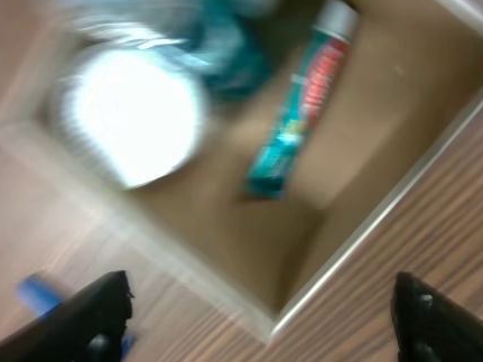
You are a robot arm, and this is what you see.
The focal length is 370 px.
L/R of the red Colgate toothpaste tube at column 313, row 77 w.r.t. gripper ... Right.
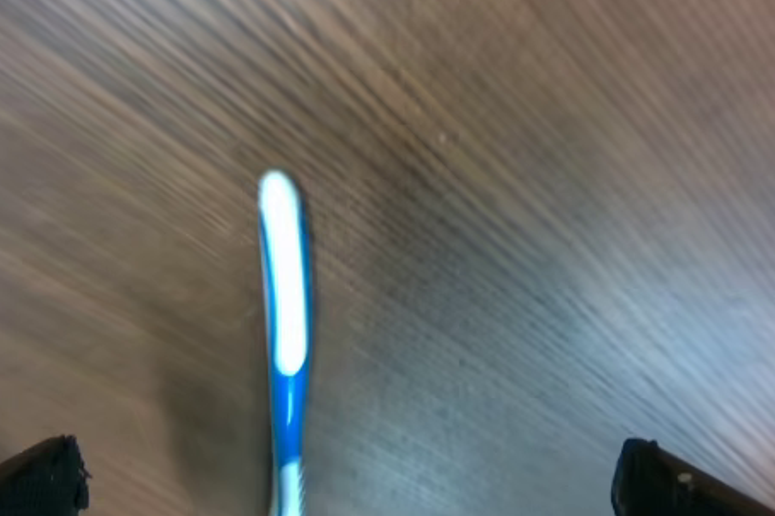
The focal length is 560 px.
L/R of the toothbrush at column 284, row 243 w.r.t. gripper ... Left.
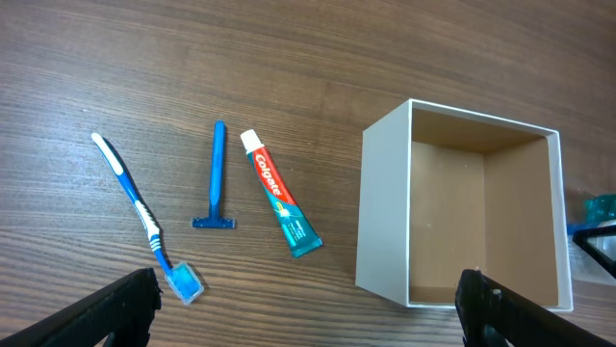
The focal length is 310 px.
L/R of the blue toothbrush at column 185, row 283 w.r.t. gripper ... Left.
